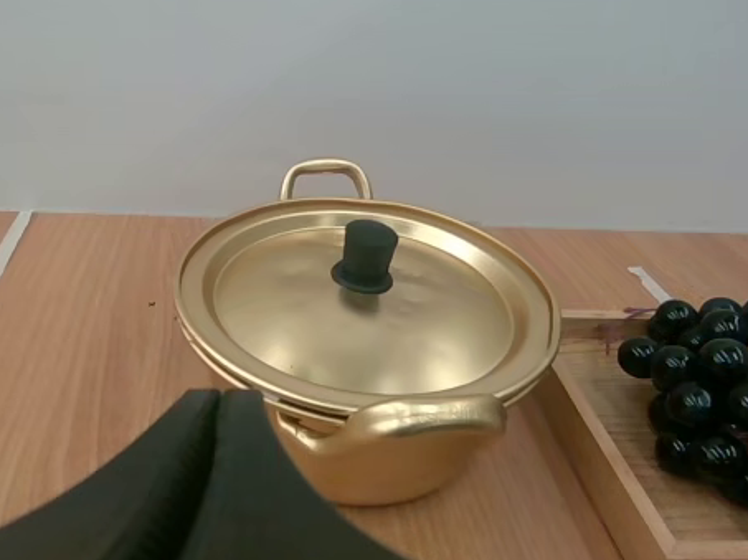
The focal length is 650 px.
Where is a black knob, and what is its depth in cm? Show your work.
Location: (370, 242)
Edges: (360, 293), (369, 221)
Size in the image = √((369 - 360)² + (293 - 221)²) = 73 px
Physical size ≈ 3.1 cm
Depth = focal length · physical size / size in the image = 650 · 3.1 / 73 = 27.6 cm
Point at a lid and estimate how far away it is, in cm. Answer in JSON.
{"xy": [340, 304], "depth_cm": 26.7}
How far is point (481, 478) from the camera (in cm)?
28.9
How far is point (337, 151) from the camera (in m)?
0.467
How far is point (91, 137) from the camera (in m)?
0.451
